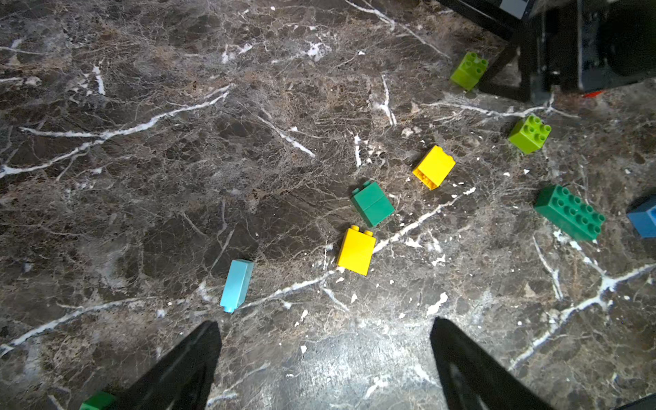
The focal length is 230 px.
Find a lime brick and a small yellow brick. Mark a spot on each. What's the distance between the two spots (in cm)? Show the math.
Lime brick: at (529, 134), depth ≈ 28.7 cm
Small yellow brick: at (434, 168), depth ≈ 27.1 cm
Difference in the image plane ≈ 13.5 cm
Depth difference = 28.7 − 27.1 = 1.6 cm
Distance = √(difference in the image plane² + depth difference²) = √(13.5² + 1.6²) = 13.6 cm
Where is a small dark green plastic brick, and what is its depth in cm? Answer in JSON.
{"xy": [561, 207], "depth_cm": 26.8}
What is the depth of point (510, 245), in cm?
27.6
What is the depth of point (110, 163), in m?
0.257
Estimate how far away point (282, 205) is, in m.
0.263
